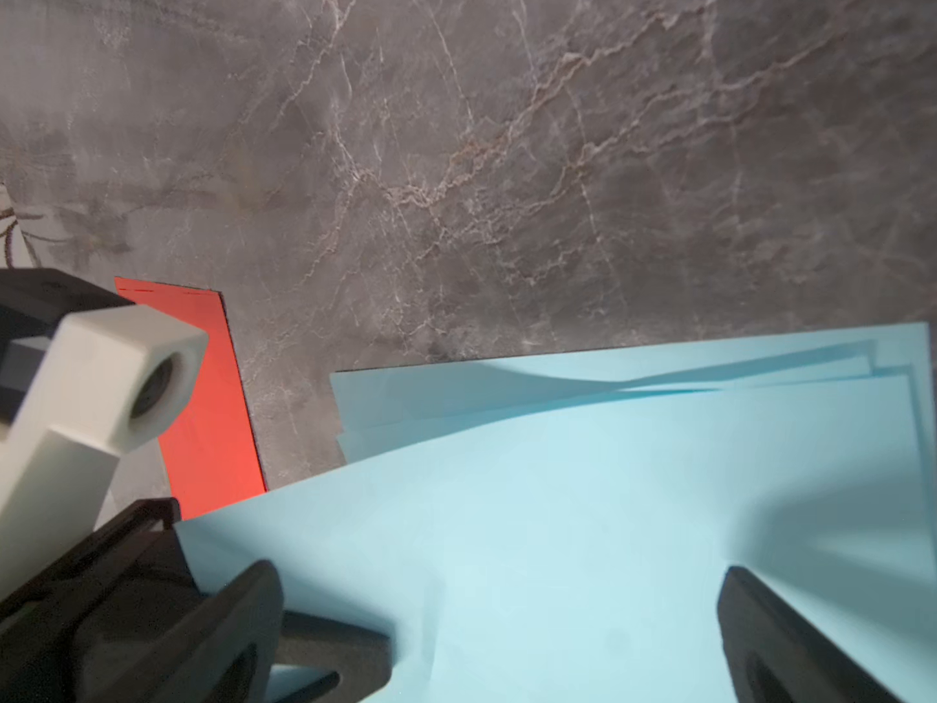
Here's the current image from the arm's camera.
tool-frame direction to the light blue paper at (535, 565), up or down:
down
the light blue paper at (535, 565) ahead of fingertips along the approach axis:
0.028 m
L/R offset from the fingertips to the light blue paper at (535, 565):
0.012 m right
